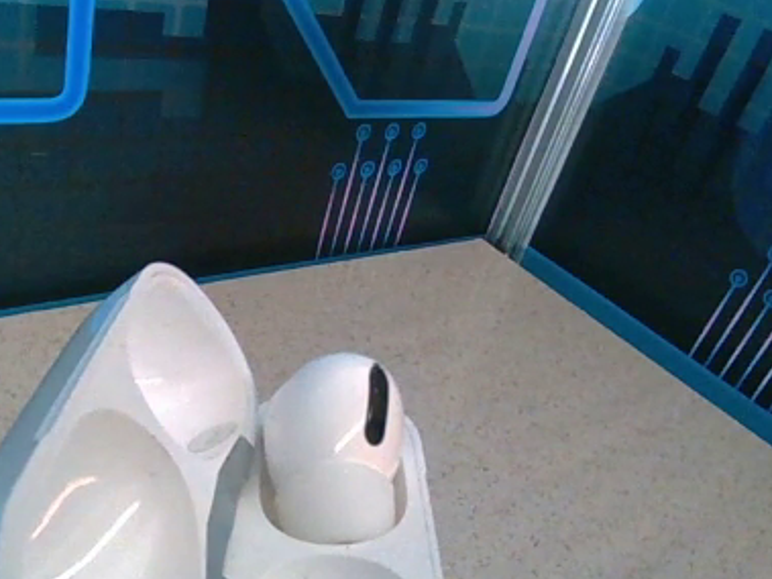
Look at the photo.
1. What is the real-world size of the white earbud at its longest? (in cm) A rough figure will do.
2
